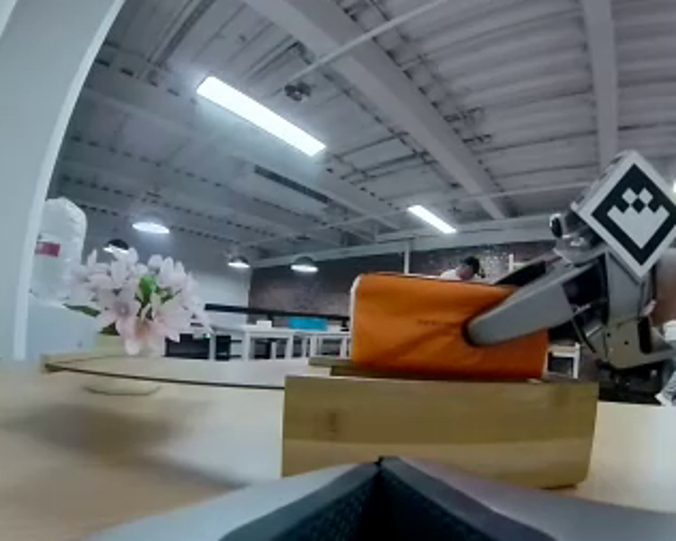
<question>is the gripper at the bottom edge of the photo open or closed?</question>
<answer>it looks closed, with its fingers meeting in the middle.</answer>
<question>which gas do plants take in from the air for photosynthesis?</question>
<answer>they take in carbon dioxide.</answer>
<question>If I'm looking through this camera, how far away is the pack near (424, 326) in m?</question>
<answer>Roughly 0.2m.</answer>
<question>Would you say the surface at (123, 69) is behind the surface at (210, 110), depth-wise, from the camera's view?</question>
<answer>No.</answer>
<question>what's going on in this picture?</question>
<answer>a robot gripper is holding an orange pack at a box on a table, with pale pink flowers off to the left and a big open room behind.</answer>
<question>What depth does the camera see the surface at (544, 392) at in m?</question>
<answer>Roughly 0.2m.</answer>
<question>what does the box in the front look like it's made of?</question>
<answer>it looks like it's made of wood.</answer>
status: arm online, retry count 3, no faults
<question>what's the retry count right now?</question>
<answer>3 retries</answer>
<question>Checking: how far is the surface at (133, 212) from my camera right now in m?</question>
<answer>Roughly 5.2m.</answer>
